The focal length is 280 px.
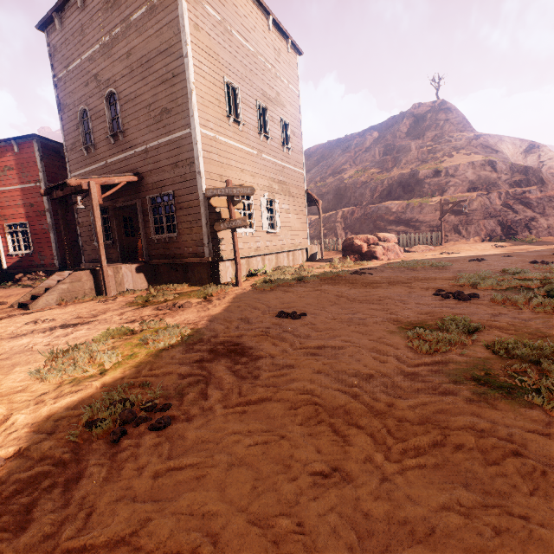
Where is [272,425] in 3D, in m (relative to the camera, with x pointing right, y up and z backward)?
(-0.04, -1.21, -2.26)

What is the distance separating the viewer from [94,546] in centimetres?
141

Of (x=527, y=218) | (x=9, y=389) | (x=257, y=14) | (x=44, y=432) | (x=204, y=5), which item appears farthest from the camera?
(x=527, y=218)

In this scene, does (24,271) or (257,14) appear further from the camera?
(24,271)

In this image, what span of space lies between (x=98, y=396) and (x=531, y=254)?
1463cm

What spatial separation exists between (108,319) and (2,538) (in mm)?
4924

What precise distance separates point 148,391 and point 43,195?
390 inches

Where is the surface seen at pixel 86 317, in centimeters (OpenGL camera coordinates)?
(-442, -94, -645)

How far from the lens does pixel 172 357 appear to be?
379 cm

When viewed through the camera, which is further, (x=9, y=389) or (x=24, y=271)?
(x=24, y=271)

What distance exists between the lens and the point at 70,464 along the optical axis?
78.8 inches

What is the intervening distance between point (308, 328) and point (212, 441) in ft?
8.88

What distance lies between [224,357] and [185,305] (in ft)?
10.6

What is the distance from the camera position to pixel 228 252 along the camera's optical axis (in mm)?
9836

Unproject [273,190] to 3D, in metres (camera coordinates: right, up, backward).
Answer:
(-0.18, 3.92, -12.48)

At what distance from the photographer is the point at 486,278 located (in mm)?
7027

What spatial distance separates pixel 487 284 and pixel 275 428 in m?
6.42

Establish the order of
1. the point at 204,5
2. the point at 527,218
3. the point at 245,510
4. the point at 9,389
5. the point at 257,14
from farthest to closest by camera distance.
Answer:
1. the point at 527,218
2. the point at 257,14
3. the point at 204,5
4. the point at 9,389
5. the point at 245,510

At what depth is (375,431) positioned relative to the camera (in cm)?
208

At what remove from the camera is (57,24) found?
1113 cm

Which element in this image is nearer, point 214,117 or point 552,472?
point 552,472

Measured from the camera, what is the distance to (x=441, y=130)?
39.0m

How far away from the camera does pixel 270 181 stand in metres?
12.3
